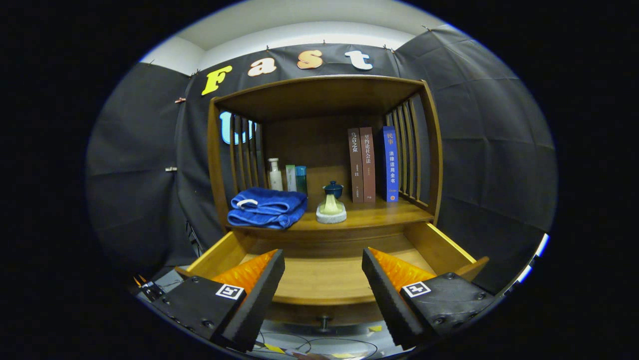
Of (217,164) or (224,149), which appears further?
(224,149)

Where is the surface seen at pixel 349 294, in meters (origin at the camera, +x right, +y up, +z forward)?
(0.053, -0.250, 0.259)

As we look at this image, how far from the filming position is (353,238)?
46.9cm

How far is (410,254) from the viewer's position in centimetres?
35.3

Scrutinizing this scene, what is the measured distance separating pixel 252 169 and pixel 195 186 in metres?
0.842

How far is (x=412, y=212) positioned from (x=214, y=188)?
497 millimetres

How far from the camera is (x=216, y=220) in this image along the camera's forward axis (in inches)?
41.99

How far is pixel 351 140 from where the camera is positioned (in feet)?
1.564

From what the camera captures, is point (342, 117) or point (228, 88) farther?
point (228, 88)

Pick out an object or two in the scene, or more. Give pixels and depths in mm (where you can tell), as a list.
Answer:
- folded blue towel (267, 207): 367 mm
- dark blue lidded cup (333, 189): 545 mm
- countertop (379, 212): 398 mm
- white bottle (274, 174): 563 mm
- small knob (324, 318)

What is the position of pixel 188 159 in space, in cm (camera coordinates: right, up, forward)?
(-104.1, 24.4, 93.4)

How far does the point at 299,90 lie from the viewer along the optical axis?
332 mm

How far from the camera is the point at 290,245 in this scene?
0.467 meters

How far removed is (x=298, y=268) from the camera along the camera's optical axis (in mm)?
358

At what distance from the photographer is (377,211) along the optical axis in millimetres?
407

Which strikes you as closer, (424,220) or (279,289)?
(279,289)

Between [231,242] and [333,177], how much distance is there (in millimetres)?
466

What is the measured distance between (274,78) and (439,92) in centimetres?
115.2
